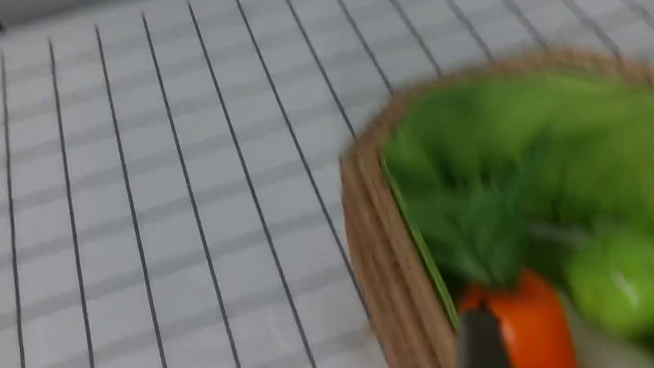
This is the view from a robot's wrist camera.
Next: the spot at pixel (354, 96) or the spot at pixel (55, 13), which is closer to the camera?
The spot at pixel (354, 96).
Okay, the spot at pixel (498, 132) versus the spot at pixel (168, 112): which one's closer to the camera?
The spot at pixel (498, 132).
Could you estimate how far the spot at pixel (427, 253) is from the camera?
29.3 centimeters.
How far does the camera sit from the spot at pixel (136, 157)?
51.5 centimeters.
What's the depth to the spot at pixel (9, 214)?
49.8 centimeters.
If you stretched a string from the spot at pixel (427, 253) straight to the spot at pixel (9, 214), how long would it be?
33.0 centimeters.
